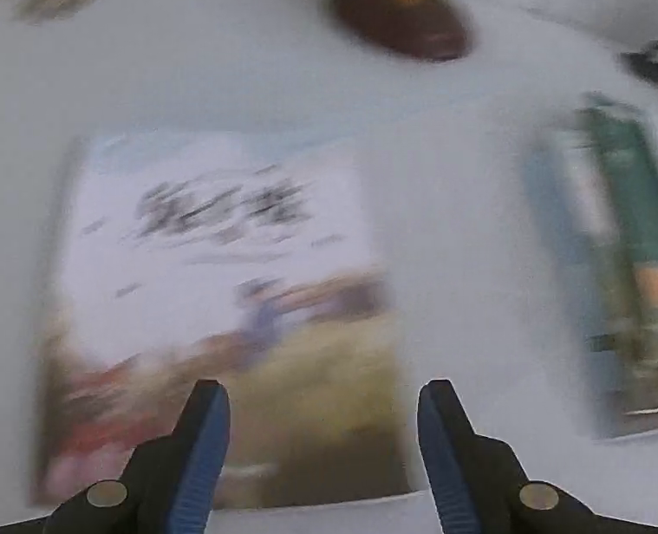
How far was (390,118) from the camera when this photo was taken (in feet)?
1.198

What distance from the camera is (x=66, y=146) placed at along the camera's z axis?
296mm

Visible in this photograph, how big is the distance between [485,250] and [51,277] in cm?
24.3

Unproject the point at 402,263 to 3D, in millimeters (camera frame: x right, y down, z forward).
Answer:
(41, -2, 292)

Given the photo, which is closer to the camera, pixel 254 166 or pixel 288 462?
pixel 288 462

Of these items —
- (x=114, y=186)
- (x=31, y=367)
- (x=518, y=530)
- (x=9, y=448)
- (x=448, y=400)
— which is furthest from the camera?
(x=114, y=186)

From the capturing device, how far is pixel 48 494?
185 mm

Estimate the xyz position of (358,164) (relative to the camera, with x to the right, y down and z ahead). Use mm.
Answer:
(19, -64, 331)

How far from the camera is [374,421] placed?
0.235 metres

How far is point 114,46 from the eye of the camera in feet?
1.189

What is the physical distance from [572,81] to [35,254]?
48.2cm

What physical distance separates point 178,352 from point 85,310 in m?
0.052

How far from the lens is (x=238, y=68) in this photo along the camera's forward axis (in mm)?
368

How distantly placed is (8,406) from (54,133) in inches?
7.09

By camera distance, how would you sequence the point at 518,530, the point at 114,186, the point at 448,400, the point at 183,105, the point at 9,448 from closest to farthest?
the point at 518,530 < the point at 448,400 < the point at 9,448 < the point at 114,186 < the point at 183,105

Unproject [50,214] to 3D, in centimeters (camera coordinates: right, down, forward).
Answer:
(-15.4, -2.9, 26.7)

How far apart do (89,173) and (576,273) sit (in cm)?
30.1

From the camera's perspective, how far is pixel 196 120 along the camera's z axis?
0.328 meters

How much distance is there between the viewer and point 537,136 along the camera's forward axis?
0.391 metres

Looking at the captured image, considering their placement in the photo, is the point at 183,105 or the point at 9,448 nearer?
the point at 9,448

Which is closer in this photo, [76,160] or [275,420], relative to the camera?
[275,420]

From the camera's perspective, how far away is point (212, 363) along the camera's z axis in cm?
23.6

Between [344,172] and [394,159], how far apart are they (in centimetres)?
3.9
